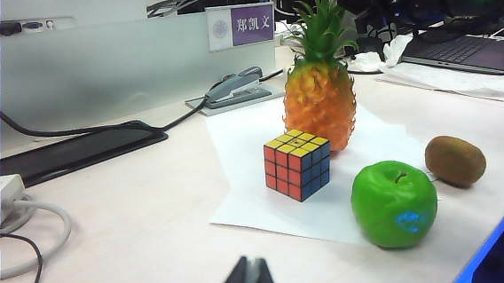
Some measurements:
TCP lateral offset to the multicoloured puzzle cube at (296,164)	Right 12 mm
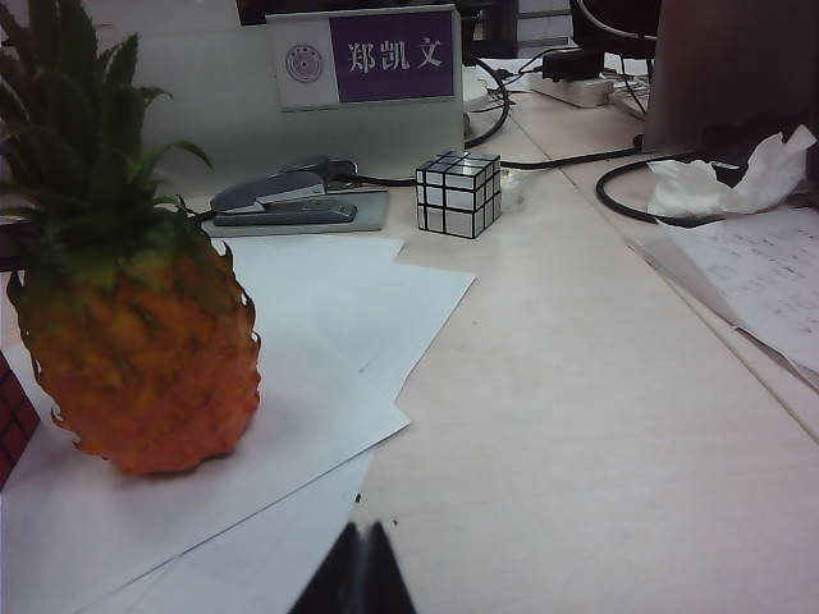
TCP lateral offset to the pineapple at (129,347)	Left 115 mm
